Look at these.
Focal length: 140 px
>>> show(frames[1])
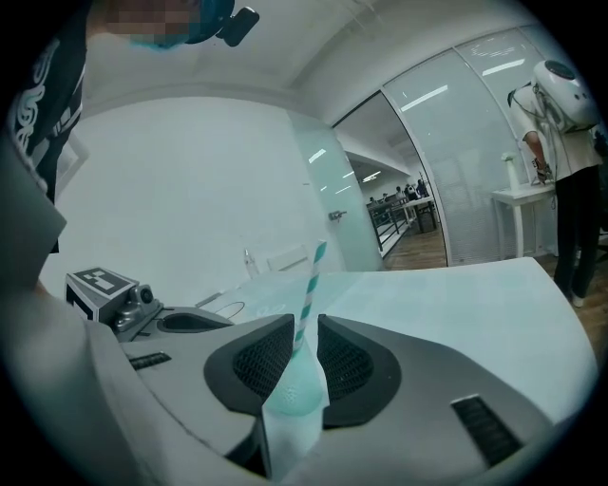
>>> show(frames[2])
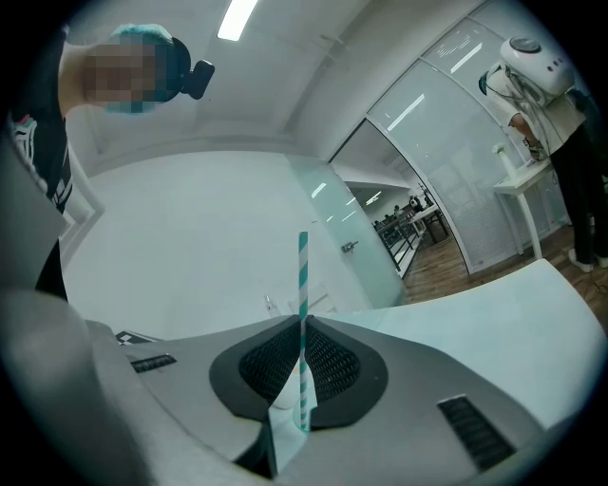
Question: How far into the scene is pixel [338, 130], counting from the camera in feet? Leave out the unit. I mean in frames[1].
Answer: 7

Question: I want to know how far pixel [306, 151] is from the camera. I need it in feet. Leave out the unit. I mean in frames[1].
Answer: 5

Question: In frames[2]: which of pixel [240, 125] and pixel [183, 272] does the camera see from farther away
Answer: pixel [240, 125]

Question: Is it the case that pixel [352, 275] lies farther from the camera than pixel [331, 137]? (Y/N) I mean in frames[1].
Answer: N

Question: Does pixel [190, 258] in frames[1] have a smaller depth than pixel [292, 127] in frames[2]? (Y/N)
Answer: Y

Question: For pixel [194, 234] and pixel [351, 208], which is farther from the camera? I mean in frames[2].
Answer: pixel [351, 208]

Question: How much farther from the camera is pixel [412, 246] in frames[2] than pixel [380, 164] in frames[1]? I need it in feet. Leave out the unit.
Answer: 2

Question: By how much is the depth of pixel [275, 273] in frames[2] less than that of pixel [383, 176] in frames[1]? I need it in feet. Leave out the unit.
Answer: 6

